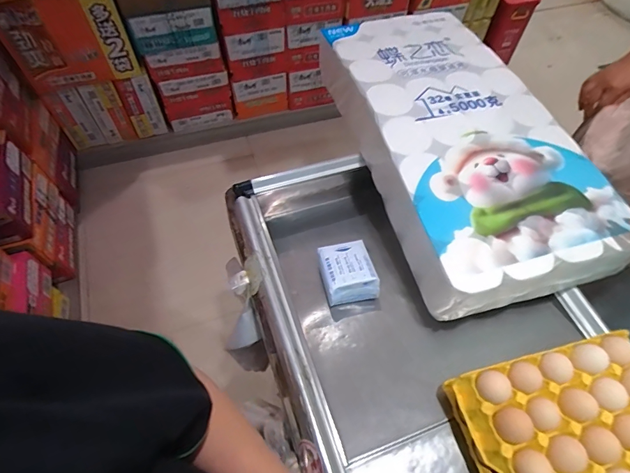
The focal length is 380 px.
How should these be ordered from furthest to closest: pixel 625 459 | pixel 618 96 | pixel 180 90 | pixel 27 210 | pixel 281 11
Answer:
pixel 180 90 → pixel 281 11 → pixel 27 210 → pixel 618 96 → pixel 625 459

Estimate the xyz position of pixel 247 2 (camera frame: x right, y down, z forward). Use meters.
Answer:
(-0.252, -0.875, 1.439)

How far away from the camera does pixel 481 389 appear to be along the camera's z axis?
0.51 m

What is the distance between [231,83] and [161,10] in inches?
15.36

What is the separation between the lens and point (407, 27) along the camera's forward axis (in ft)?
2.88

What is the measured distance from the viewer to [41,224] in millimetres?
1295

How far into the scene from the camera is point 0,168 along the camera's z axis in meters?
1.18

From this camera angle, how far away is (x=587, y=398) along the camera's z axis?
0.49m

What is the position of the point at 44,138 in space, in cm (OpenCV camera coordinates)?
(-101.8, -36.7, 146.7)

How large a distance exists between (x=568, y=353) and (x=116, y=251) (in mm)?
1800

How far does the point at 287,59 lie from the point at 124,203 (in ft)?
3.21

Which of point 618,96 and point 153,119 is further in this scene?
point 153,119

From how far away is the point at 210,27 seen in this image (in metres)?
1.48

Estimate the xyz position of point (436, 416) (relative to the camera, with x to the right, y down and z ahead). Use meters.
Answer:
(0.183, 0.272, 0.564)

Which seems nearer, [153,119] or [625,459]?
[625,459]

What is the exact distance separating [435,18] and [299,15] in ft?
2.65

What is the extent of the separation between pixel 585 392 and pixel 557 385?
0.112 feet

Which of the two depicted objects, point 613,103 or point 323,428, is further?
point 613,103

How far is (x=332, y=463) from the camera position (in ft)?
1.71

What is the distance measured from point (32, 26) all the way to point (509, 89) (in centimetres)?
154.4

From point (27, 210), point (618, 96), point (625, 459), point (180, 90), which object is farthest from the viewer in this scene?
point (180, 90)

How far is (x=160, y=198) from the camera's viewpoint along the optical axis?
1739 mm

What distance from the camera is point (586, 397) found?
0.49 m
